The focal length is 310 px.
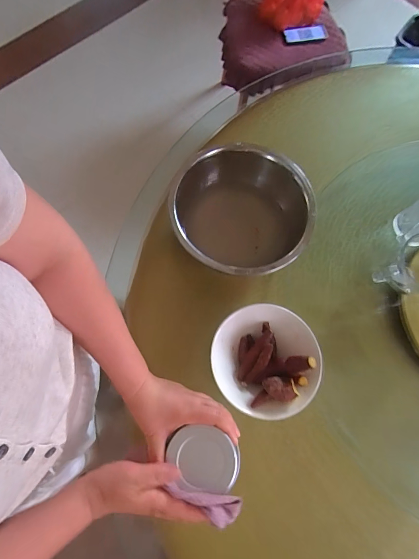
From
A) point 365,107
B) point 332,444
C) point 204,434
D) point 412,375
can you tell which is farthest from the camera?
point 365,107

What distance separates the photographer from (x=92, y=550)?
3.871 feet

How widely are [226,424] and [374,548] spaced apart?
0.356m

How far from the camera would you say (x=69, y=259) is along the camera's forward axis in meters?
0.334

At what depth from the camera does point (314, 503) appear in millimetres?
535

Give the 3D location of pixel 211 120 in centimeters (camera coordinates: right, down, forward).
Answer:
(0.6, -71.7, 141.3)

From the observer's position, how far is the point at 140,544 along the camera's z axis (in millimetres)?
1193

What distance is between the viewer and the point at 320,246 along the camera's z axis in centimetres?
66.3

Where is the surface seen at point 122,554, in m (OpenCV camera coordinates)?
(-0.331, 1.037, 1.171)

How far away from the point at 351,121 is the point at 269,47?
733 mm

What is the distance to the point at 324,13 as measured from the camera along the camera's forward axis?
1.240 metres

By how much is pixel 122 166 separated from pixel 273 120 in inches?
53.89

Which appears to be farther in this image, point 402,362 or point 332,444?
point 402,362

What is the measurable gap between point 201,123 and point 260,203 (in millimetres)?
1014

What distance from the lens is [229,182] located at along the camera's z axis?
633mm

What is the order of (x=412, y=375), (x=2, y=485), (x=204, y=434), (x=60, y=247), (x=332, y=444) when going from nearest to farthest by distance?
(x=2, y=485), (x=60, y=247), (x=204, y=434), (x=332, y=444), (x=412, y=375)

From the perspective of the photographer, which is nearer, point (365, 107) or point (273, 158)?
point (273, 158)

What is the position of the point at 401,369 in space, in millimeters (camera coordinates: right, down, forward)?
(396, 187, 686)

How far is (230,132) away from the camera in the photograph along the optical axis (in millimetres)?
762

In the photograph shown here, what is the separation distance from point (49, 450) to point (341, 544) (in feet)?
1.605

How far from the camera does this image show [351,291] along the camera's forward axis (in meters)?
0.686

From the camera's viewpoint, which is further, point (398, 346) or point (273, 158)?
point (398, 346)

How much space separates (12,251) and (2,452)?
0.186 metres
